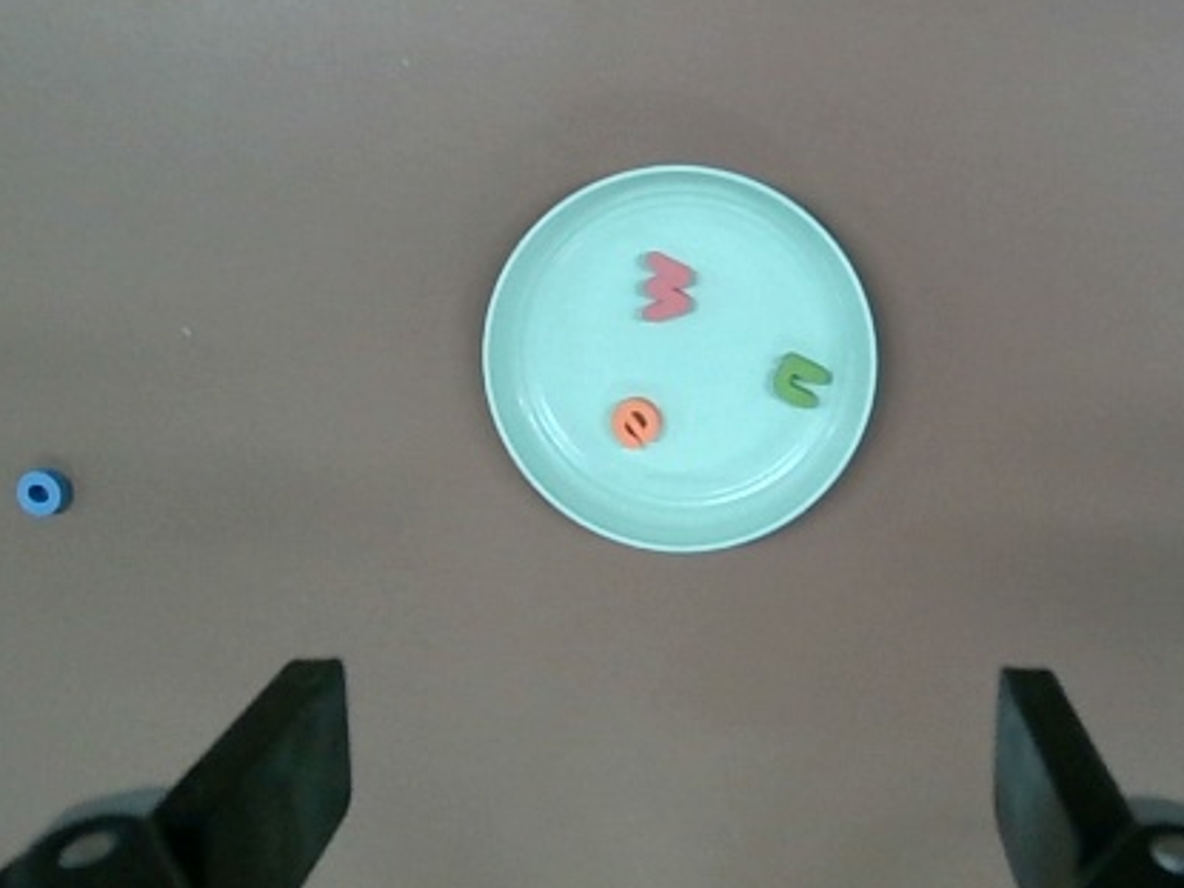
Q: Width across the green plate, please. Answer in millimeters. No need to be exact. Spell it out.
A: Two hundred millimetres
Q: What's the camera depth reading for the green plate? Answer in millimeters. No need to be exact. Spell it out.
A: Five hundred seventy-six millimetres
